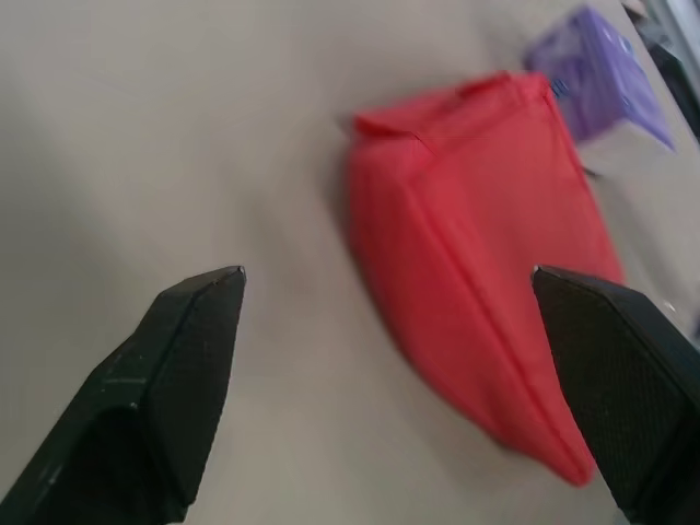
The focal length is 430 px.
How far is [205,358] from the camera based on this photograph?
2.88 inches

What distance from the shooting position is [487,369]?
17.3 cm

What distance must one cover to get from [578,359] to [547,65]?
0.352 meters

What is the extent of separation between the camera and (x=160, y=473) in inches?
2.45

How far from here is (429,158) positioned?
178 millimetres

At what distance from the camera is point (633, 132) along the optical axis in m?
0.315

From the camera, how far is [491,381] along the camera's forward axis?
0.174 meters

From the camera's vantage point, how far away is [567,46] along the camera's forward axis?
34.5 cm

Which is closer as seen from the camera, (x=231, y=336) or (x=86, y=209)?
(x=231, y=336)

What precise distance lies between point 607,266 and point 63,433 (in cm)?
26.4

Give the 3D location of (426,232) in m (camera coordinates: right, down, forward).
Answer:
(0.029, -0.012, 0.166)

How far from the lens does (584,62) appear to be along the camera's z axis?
1.085ft

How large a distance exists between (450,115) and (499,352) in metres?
0.109

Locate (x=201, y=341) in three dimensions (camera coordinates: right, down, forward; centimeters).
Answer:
(-2.5, 1.3, 7.2)

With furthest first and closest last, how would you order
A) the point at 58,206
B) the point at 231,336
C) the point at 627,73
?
the point at 627,73
the point at 58,206
the point at 231,336

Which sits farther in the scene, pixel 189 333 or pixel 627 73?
pixel 627 73

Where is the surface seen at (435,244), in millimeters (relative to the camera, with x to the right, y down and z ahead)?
(33, -8, 166)

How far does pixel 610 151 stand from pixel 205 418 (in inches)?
14.41

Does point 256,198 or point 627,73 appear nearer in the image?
point 256,198

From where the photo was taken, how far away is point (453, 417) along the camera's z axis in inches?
7.94

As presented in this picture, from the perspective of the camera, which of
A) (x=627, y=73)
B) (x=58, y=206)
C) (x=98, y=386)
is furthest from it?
(x=627, y=73)

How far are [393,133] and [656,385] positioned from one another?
0.154m

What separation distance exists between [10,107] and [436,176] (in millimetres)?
150
